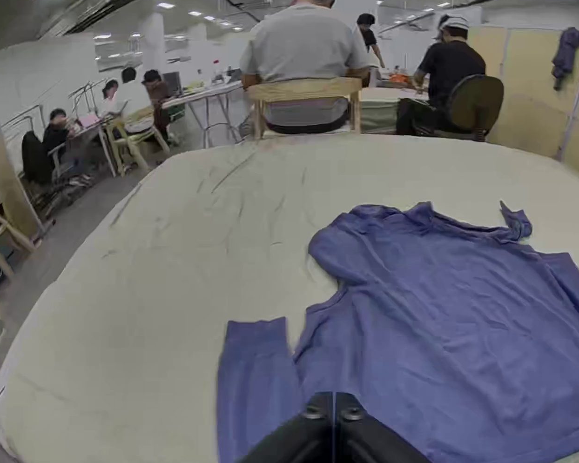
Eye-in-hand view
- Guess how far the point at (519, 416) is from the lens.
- Roughly 0.161 m.
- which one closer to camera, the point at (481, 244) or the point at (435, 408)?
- The point at (435, 408).
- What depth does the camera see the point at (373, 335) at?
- Roughly 0.298 m.
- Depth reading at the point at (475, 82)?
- Roughly 1.091 m.
